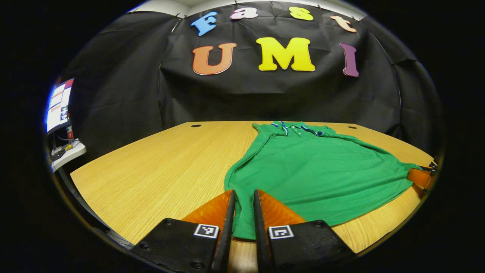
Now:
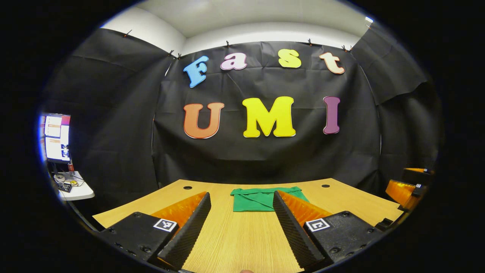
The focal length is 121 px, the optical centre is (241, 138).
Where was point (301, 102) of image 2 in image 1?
[317, 45]
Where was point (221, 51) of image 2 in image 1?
[230, 8]
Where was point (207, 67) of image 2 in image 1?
[216, 19]
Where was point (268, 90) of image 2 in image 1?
[283, 32]
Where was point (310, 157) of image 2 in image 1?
[331, 98]
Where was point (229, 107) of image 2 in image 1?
[242, 46]
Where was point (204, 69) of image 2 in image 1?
[213, 20]
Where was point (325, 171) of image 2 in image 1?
[348, 114]
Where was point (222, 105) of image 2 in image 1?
[234, 45]
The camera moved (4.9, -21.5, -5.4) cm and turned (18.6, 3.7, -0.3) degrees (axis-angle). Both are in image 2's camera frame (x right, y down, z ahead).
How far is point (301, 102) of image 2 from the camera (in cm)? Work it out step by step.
Same point in image 1: (317, 45)
Lens distortion: too large to triangulate
Depth ≈ 66.7 cm
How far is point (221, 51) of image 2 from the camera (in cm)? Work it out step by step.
Same point in image 1: (230, 8)
Lens distortion: too large to triangulate
Depth ≈ 78.7 cm
